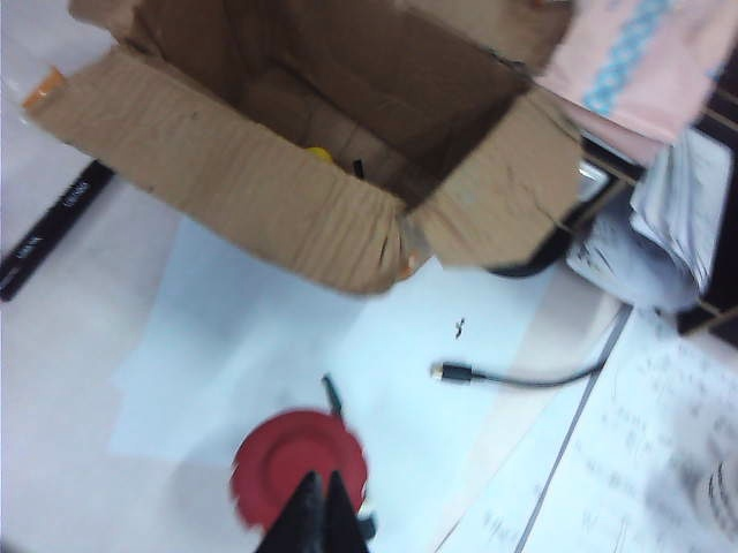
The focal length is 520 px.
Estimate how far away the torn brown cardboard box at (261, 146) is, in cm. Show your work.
True span ≈ 25.0 cm
Edges: (75, 146), (579, 146)
Span in pixels = 579 − 75 = 504 px
Distance = focal length × true span / span in pixels = 520 × 25.0 / 504 = 25.8 cm
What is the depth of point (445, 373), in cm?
35.8
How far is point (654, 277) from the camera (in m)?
0.37
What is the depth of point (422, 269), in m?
0.40
